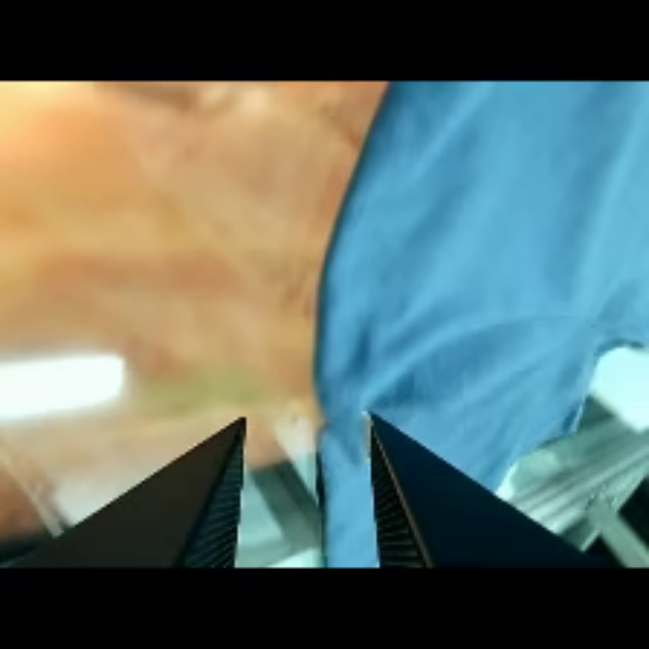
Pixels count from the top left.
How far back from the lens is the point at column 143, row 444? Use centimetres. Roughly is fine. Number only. 23
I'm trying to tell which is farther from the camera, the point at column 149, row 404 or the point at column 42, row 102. point at column 149, row 404
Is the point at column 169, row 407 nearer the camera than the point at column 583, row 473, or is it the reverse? point at column 169, row 407
